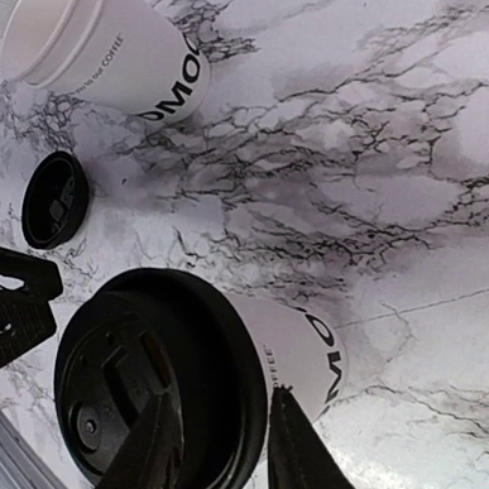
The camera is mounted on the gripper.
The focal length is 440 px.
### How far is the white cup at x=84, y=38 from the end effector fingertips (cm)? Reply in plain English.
The fingertips are 19.0 centimetres from the white cup at x=84, y=38.

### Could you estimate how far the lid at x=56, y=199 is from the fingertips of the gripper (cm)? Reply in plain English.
The lid at x=56, y=199 is 33.8 centimetres away.

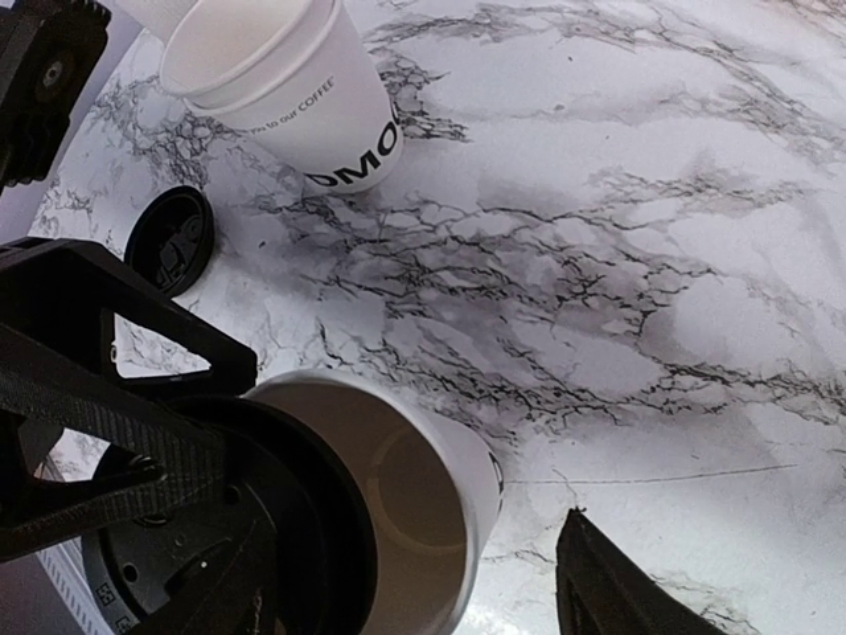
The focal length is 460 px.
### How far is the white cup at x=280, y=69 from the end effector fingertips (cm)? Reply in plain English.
The fingertips are 16.5 centimetres from the white cup at x=280, y=69.

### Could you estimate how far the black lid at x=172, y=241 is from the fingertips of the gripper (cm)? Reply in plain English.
The black lid at x=172, y=241 is 30.8 centimetres away.

